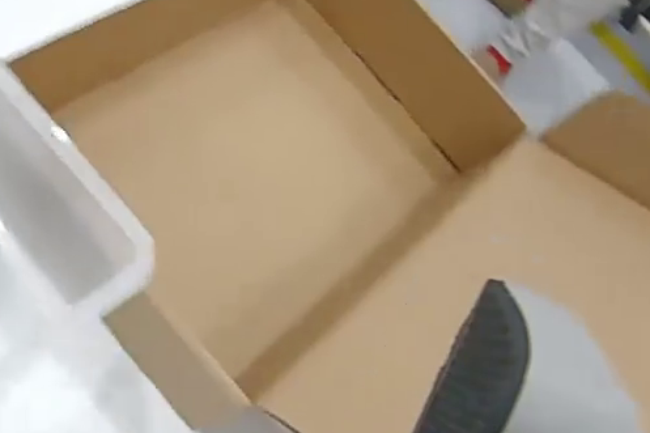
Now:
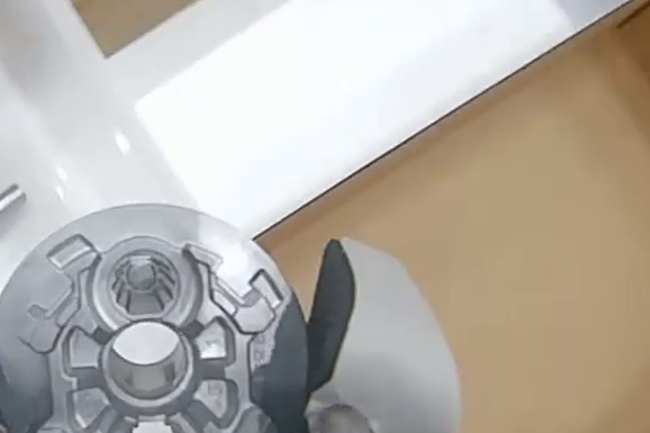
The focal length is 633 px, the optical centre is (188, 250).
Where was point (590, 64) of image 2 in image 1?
[282, 7]
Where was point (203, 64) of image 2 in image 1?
out of view
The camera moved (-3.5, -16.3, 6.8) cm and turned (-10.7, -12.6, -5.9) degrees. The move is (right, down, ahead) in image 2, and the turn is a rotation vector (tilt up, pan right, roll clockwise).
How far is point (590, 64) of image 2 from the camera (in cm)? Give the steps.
Same point in image 1: (282, 7)
Lens distortion: too large to triangulate
Estimated depth: about 37.0 cm
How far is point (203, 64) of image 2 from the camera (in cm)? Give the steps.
Same point in image 1: out of view, so can't triangulate
Estimated depth: about 32.3 cm
